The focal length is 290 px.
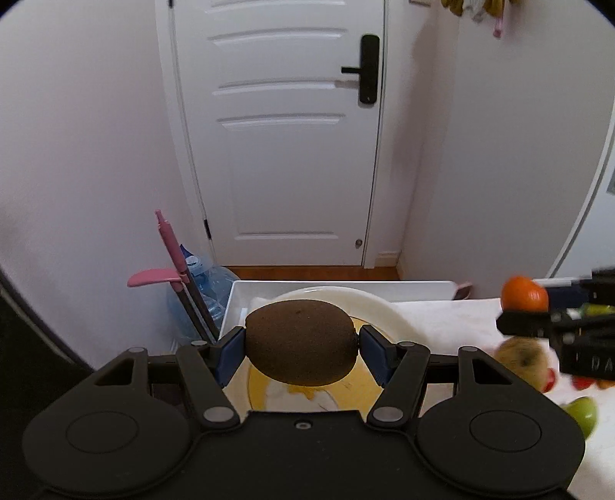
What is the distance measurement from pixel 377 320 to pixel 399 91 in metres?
0.962

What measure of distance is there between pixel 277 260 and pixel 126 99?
1041mm

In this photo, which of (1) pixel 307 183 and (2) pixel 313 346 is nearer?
(2) pixel 313 346

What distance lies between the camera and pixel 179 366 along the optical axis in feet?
0.275

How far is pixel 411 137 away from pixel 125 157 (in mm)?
1043

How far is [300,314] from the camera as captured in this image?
14.4 centimetres

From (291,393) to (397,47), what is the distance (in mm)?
1099

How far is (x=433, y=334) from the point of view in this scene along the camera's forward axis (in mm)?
308

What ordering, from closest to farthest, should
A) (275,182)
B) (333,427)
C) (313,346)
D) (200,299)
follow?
(333,427) < (313,346) < (200,299) < (275,182)

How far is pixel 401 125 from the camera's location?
98.1cm

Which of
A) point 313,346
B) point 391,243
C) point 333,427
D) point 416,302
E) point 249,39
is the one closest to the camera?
point 333,427

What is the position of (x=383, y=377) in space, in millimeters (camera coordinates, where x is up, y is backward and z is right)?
(-45, -107, 32)

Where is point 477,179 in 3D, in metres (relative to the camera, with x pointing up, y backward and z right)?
(0.243, -0.669, 0.487)

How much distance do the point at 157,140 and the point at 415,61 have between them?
100.2 cm

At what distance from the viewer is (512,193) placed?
1.706 feet

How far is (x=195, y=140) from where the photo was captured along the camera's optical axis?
1031 millimetres

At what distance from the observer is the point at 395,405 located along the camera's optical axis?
6.2 cm

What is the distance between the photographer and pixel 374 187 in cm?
118.2

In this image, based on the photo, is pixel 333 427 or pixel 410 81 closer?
pixel 333 427

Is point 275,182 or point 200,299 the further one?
point 275,182

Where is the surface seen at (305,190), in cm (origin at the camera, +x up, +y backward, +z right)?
(32.6, -120.1, 0.9)

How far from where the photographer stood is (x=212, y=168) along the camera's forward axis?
3.689 feet

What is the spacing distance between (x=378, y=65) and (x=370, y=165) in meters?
0.423
